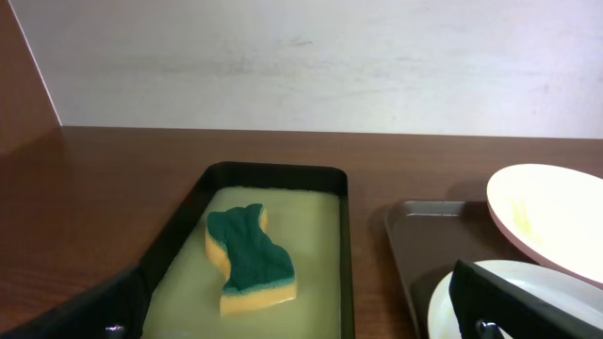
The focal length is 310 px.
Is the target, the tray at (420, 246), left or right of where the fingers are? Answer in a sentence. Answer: The side of the gripper that the tray at (420, 246) is on is the right.
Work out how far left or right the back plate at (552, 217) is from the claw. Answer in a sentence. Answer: Lining my fingers up with the back plate at (552, 217) takes a sideways move of 0.302 m right.
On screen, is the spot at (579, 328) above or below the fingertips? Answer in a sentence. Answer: The spot at (579, 328) appears below the fingertips in the image.
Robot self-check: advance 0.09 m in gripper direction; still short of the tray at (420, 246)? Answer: yes
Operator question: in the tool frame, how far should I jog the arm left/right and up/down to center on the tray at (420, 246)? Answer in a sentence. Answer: Aligning the claw with the tray at (420, 246) in the gripper's own frame takes 0.132 m right and 0.154 m down.
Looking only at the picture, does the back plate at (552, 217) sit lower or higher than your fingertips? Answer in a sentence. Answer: The back plate at (552, 217) is higher in the picture.
